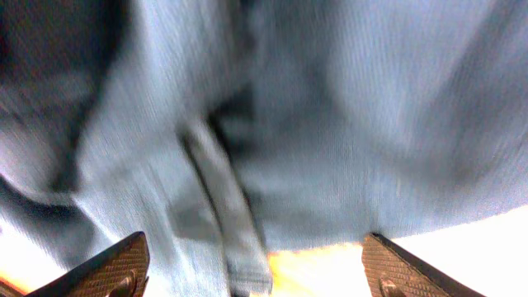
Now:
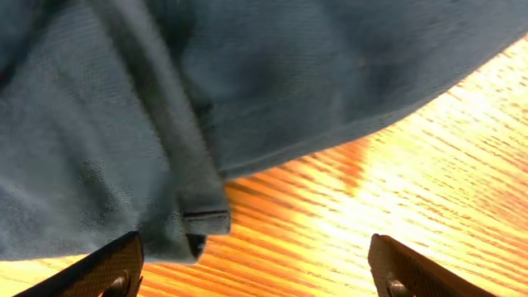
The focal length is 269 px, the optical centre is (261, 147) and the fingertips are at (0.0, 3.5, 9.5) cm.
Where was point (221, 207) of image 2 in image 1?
[265, 278]
